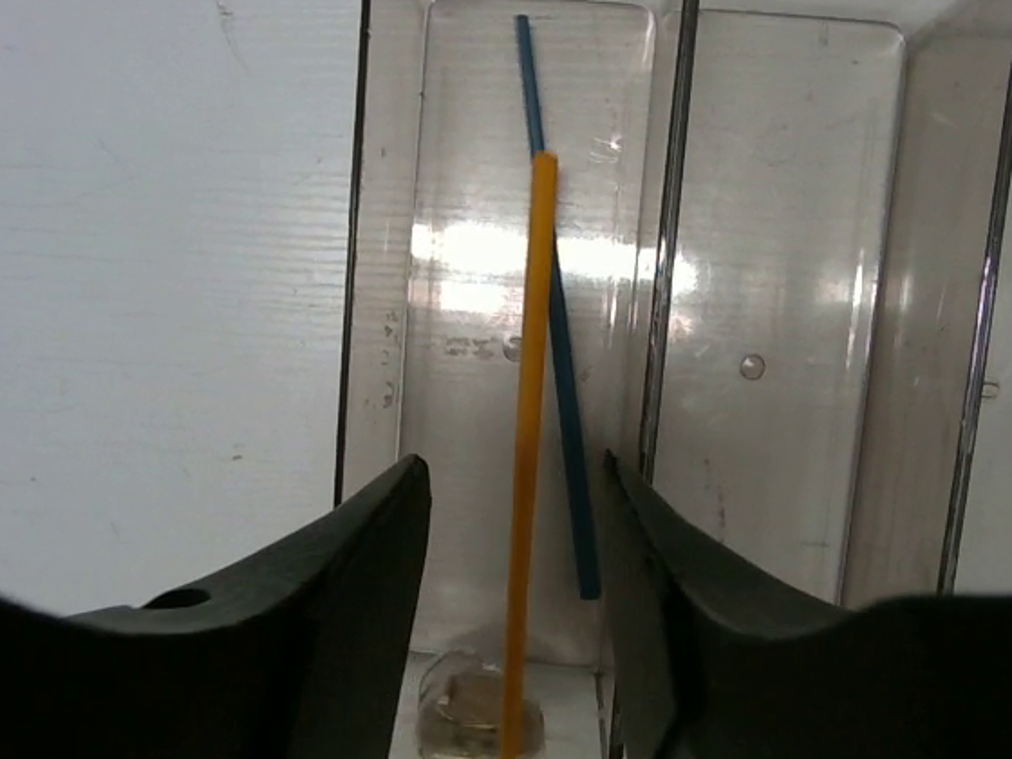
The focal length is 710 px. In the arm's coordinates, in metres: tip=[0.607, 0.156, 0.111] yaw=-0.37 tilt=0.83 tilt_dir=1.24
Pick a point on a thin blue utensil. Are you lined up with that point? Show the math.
Thin blue utensil: at (557, 308)
Going straight down, the gripper lands at: (538, 426)
Error right in the picture ≈ 0.006 m
Error up in the picture ≈ 0.039 m
Picture right, in the arm's axes = (cos(yaw), sin(yaw)) = (cos(-0.37), sin(-0.37)) = (0.932, -0.362)
Picture up, in the arm's axes = (-sin(yaw), cos(yaw)) = (0.362, 0.932)
Move = error right × picture right + error up × picture up = 0.006 × (0.932, -0.362) + 0.039 × (0.362, 0.932) = (0.020, 0.034) m
Target = tip + move = (0.607, 0.156) + (0.020, 0.034) = (0.627, 0.190) m
Length of the move = √(0.020² + 0.034²) = 0.039 m
Lined up (within 0.02 m)? 0.039 ≥ 0.02, so no
